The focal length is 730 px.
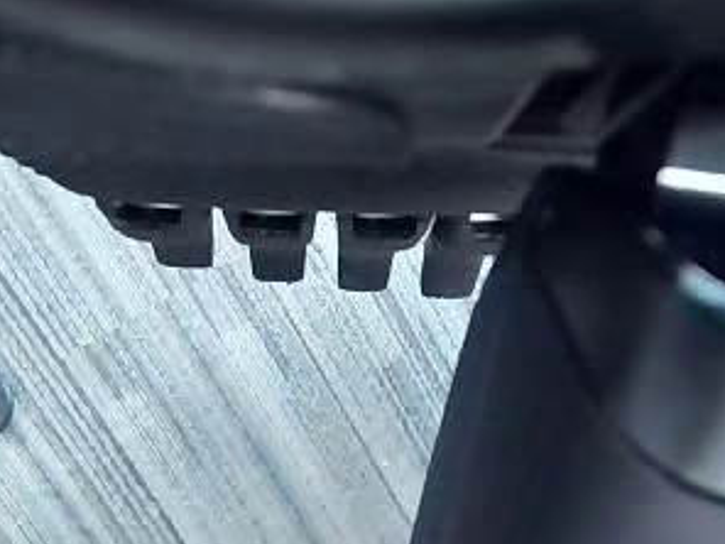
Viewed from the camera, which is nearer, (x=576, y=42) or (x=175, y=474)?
(x=576, y=42)

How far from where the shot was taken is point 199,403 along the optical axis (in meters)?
0.601

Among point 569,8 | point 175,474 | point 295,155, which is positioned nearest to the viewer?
point 569,8

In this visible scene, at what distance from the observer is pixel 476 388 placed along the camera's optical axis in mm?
67

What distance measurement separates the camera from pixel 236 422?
0.612m

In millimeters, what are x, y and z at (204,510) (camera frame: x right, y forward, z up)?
(-134, 592, -202)

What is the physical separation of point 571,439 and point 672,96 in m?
0.025

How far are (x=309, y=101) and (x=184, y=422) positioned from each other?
57.6 centimetres

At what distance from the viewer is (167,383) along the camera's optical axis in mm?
591

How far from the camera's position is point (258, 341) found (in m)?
0.627

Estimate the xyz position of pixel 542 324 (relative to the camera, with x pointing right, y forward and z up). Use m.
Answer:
(0.014, 0.056, -0.004)

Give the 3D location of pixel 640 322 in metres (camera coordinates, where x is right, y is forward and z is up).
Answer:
(0.018, 0.049, -0.003)

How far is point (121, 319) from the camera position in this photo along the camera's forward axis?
58.0 centimetres

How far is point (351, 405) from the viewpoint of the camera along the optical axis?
0.659 meters

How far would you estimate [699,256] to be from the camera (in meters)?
0.050

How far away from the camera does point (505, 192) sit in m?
0.074

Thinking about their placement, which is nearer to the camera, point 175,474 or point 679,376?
point 679,376

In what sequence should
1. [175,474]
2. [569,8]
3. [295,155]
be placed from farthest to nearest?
1. [175,474]
2. [295,155]
3. [569,8]

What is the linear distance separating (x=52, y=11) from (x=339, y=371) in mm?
620

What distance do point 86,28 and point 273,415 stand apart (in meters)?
0.599

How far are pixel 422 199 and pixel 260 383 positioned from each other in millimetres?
561

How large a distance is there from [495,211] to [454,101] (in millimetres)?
33

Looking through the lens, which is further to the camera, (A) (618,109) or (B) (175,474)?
(B) (175,474)
